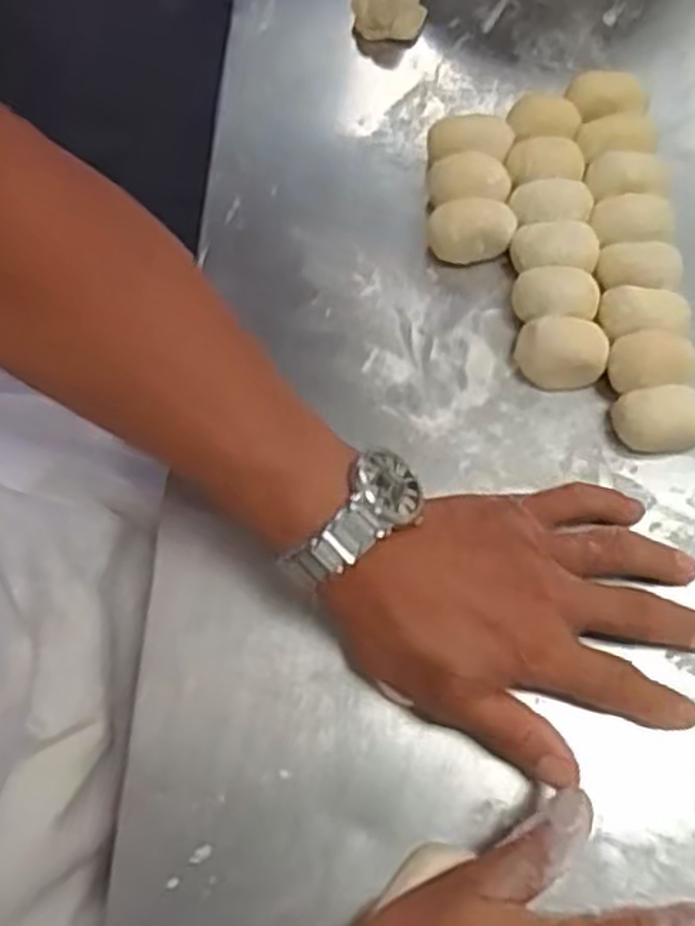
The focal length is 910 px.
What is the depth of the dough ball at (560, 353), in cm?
49.9
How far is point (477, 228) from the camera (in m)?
0.514
